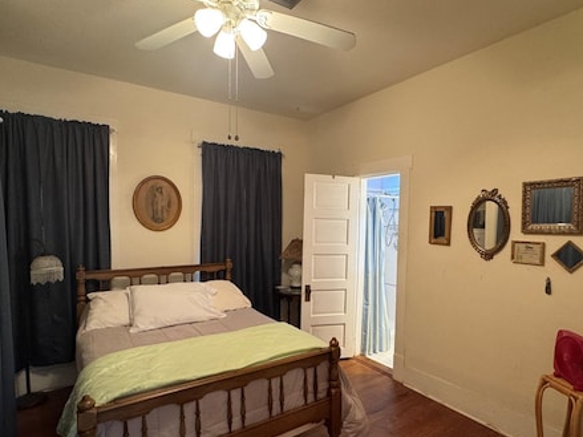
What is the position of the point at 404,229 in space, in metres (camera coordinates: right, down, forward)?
(1.08, 0.11, 3.12)

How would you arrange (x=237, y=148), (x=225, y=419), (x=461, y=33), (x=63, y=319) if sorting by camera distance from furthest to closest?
(x=237, y=148), (x=63, y=319), (x=461, y=33), (x=225, y=419)

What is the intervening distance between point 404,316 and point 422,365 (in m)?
0.45

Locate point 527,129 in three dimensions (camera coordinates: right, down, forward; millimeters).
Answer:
(1632, -605, 2249)

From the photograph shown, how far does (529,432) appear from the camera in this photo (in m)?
2.10

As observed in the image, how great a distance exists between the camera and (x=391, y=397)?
9.24 feet

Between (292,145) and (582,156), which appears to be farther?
(292,145)

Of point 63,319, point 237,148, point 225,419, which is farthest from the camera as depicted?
point 237,148

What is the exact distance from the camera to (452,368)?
2.63 m

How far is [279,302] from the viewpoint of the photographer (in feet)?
13.5

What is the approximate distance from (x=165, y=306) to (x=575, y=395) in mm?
2820

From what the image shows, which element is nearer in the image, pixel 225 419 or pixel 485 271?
pixel 225 419

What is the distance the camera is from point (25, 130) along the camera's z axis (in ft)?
10.1

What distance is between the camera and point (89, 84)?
11.1 ft

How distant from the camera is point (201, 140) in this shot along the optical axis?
3853mm

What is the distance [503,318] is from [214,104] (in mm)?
3482

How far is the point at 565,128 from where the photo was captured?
6.76 feet

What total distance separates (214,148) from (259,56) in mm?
2015

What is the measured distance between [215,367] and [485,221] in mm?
2136

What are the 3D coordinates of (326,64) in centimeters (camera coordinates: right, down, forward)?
(31, -126, 290)

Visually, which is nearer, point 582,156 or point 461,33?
point 582,156

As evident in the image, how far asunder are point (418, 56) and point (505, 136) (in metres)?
0.92

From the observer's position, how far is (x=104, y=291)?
3.24m
